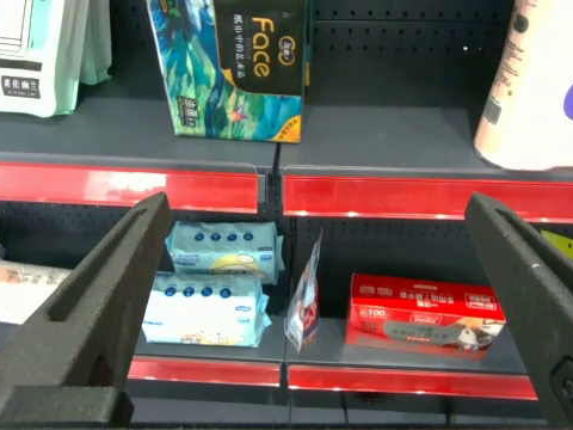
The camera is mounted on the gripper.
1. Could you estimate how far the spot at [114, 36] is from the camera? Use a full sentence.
From the look of it, the spot at [114, 36] is 59.5 centimetres from the camera.
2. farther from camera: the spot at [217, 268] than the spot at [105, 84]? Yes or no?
yes
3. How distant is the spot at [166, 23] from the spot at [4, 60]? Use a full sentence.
A string stretched from the spot at [4, 60] to the spot at [166, 23] would measure 23.8 centimetres.
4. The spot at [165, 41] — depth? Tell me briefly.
The depth of the spot at [165, 41] is 36.2 centimetres.
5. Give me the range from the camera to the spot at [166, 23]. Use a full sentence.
The z-distance from the camera to the spot at [166, 23] is 35.1 centimetres.
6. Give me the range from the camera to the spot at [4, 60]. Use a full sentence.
The distance between the lens and the spot at [4, 60] is 45.4 centimetres.
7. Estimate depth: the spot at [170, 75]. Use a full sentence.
Seen from the camera, the spot at [170, 75] lies at a depth of 38.5 centimetres.
